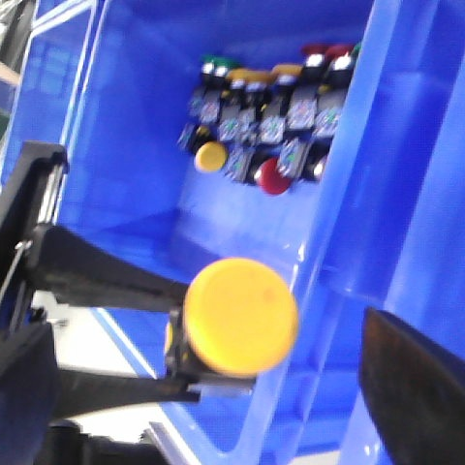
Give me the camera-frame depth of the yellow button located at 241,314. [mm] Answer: ~150 mm
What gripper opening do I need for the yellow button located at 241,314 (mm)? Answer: ~37 mm
